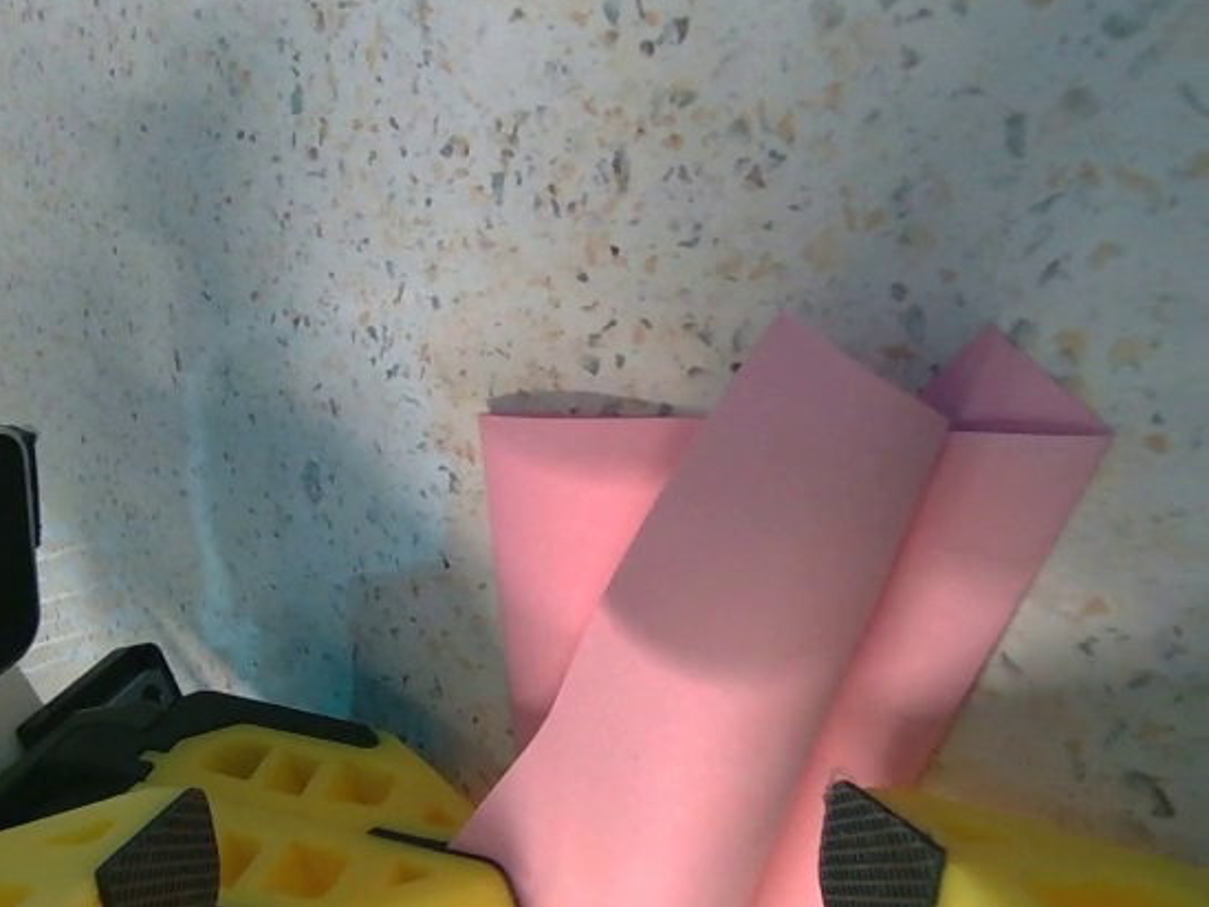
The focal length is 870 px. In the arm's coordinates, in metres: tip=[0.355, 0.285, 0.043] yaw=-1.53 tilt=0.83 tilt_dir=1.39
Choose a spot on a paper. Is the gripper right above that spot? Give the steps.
Paper: at (696, 573)
Going straight down, the gripper lands at: (628, 764)
Gap right in the image ≈ 0.007 m
Gap up in the image ≈ 0.027 m
Image right, in the arm's axes = (cos(yaw), sin(yaw)) = (cos(-1.53), sin(-1.53)) = (0.041, -0.999)
Image up, in the arm's axes = (-sin(yaw), cos(yaw)) = (0.999, 0.041)
Move = gap right * image right + gap up * image up = 0.007 * (0.041, -0.999) + 0.027 * (0.999, 0.041) = (0.027, -0.006) m
Goal = tip + move = (0.355, 0.285) + (0.027, -0.006) = (0.382, 0.279) m
Distance to move = sqrt(0.027^2 + (-0.006)^2) = 0.028 m
Lined up (within 0.02 m)? 0.028 >= 0.02, so no
